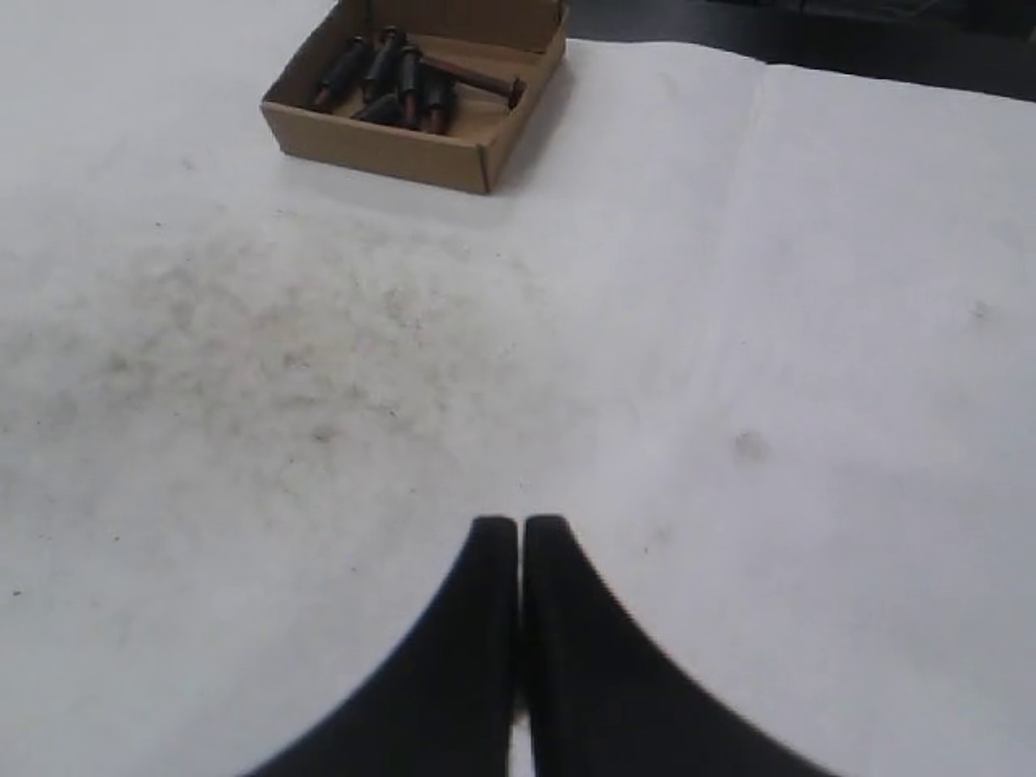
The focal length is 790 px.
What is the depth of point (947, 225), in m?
0.46
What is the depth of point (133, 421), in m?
0.42
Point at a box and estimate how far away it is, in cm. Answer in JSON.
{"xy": [382, 143], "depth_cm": 48.9}
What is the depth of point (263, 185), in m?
0.52
